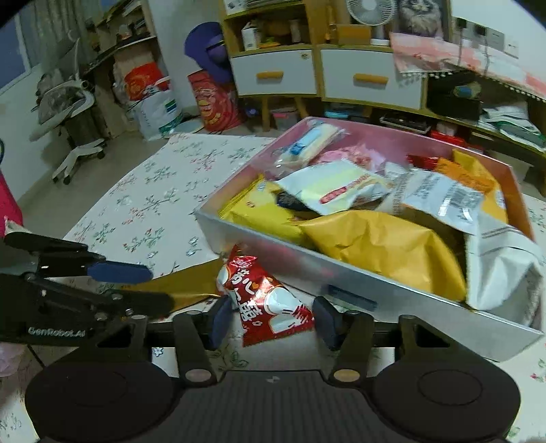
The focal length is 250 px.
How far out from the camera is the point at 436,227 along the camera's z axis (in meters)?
0.128

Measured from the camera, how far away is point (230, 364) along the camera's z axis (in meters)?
0.147

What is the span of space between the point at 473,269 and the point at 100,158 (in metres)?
2.045

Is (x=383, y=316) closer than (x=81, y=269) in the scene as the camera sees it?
Yes

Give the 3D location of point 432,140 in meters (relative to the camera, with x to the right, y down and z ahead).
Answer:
(0.164, -0.104, 0.211)

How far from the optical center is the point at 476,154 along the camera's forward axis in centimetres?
18.5

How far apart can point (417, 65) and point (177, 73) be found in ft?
4.707

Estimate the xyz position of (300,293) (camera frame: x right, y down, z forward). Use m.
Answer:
(0.018, 0.036, 0.170)

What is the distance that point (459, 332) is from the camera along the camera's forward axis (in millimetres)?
108

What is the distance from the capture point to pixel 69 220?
99.8 cm

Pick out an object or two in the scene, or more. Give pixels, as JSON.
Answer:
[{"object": "fan", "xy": [367, 12]}]

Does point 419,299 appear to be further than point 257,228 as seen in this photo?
No

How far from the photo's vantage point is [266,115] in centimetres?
104.2

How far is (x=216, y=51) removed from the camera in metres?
0.878

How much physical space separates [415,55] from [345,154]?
694mm

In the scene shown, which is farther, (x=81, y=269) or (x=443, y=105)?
(x=443, y=105)

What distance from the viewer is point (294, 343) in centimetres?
14.9

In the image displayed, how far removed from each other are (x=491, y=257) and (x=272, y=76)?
992 mm
